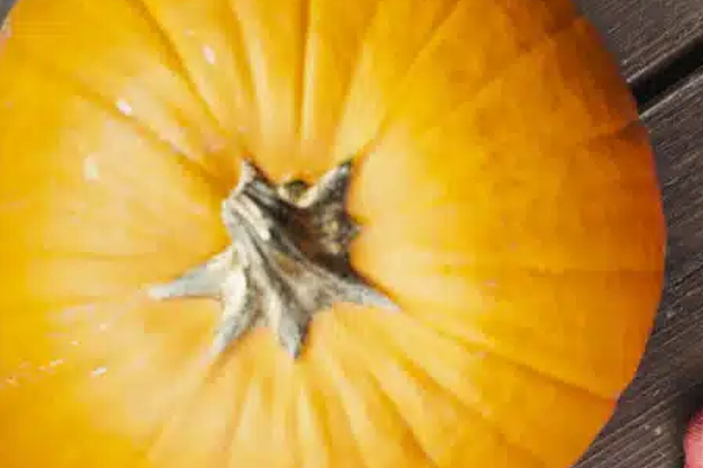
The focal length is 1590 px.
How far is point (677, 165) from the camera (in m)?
0.708
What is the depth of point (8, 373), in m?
0.545
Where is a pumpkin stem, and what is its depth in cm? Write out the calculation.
Location: (281, 260)
Edge pixels: (212, 342), (349, 179)
Size in the image = sqrt((349 - 212)^2 + (342 - 179)^2) = 213 px
Real size ≈ 6.6 cm
Depth = focal length * real size / size in the image = 1590 * 6.6 / 213 = 49.3 cm
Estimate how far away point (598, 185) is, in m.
0.557
